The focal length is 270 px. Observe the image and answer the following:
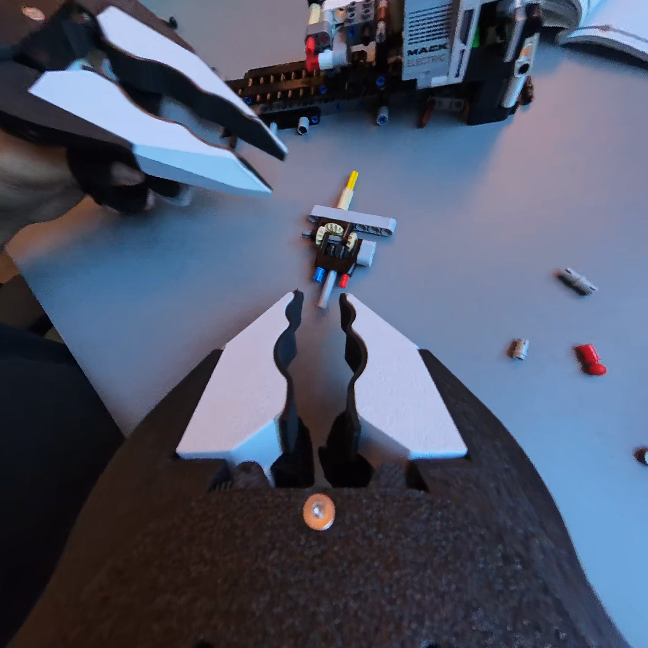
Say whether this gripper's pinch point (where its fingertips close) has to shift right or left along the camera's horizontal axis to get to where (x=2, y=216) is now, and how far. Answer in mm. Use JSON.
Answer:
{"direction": "left", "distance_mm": 206}

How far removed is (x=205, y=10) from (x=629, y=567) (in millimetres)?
489

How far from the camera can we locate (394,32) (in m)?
0.149

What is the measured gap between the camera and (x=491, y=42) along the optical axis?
144 mm

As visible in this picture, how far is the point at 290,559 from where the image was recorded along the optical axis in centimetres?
4.4

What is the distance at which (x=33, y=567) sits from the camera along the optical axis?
13.4 centimetres

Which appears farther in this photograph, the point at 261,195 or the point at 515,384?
the point at 261,195

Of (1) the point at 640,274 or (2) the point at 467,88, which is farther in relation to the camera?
(2) the point at 467,88

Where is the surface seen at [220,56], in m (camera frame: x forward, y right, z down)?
(0.241, -0.092, -0.237)

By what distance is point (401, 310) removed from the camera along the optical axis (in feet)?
0.510

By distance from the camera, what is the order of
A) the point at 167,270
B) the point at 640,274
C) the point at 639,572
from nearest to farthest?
the point at 639,572 → the point at 640,274 → the point at 167,270

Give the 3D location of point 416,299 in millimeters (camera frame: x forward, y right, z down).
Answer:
(155, 53, -14)

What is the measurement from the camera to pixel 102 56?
0.144 m

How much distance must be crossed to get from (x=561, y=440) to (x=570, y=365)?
36mm

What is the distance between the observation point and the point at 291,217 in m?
0.187

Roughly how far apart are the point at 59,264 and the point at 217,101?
19.8 cm

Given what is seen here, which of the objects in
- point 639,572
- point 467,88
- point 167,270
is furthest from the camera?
point 167,270

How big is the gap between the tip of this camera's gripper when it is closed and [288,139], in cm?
13.5

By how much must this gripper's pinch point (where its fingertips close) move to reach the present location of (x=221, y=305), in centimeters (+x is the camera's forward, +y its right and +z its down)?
(3.2, -6.8, 0.2)

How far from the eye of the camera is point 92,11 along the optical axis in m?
0.130

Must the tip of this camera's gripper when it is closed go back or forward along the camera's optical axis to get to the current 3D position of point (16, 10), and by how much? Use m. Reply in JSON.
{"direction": "back", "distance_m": 0.038}

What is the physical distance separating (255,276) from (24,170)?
131 mm

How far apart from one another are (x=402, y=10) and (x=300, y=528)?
22.2cm

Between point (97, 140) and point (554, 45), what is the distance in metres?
0.265

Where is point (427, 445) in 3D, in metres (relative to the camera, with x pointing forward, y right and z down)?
(0.065, 0.025, 0.029)

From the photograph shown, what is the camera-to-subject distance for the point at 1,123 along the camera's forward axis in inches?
4.46

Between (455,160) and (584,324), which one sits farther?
(455,160)
